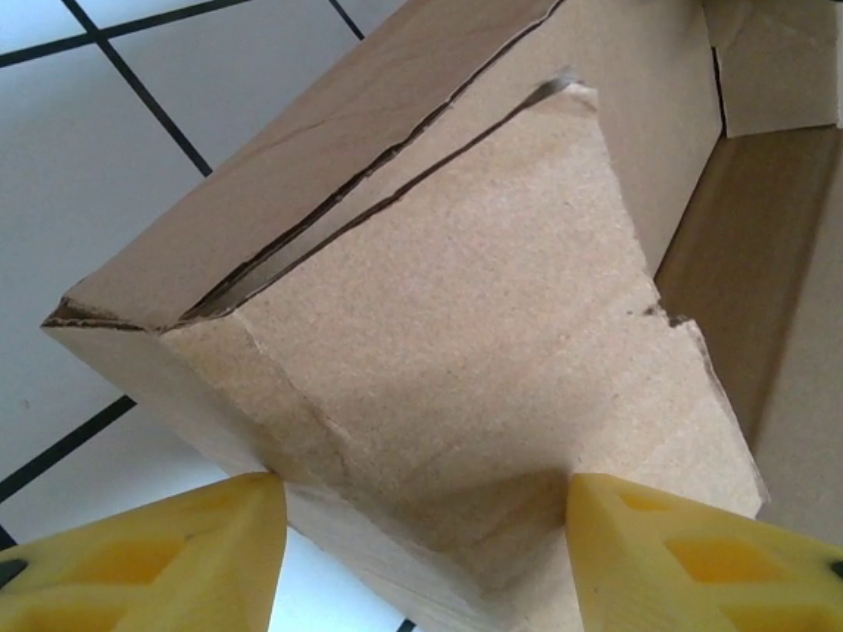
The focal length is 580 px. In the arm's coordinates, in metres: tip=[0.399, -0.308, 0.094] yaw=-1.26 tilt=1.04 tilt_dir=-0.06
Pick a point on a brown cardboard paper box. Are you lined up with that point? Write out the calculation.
Brown cardboard paper box: at (397, 310)
Going straight down, the gripper lands at: (425, 500)
Error right in the picture: about -0.020 m
Error up in the picture: about 0.018 m
Picture right, in the arm's axes = (cos(yaw), sin(yaw)) = (cos(-1.26), sin(-1.26)) = (0.306, -0.952)
Picture up, in the arm's axes = (-sin(yaw), cos(yaw)) = (0.952, 0.306)
Move = error right * picture right + error up * picture up = -0.020 * (0.306, -0.952) + 0.018 * (0.952, 0.306) = (0.011, 0.025) m
New position = tip + move = (0.399, -0.308) + (0.011, 0.025) = (0.410, -0.283) m
Length of the move = sqrt(0.011^2 + 0.025^2) = 0.027 m
Lined up (within 0.02 m)? 0.027 >= 0.02, so no
